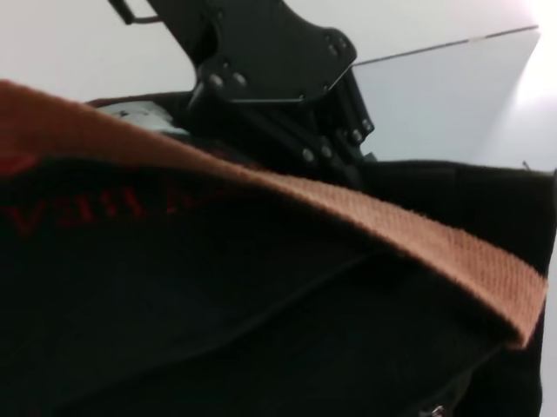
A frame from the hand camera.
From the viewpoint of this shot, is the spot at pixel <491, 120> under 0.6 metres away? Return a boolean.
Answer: False
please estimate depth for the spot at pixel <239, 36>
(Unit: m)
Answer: Approximately 0.200 metres.
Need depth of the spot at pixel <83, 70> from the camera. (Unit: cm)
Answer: I'd say 75.7 centimetres.
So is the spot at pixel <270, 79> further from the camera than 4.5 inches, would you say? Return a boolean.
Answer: True
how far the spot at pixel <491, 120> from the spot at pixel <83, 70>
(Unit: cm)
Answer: approx 61.5 centimetres
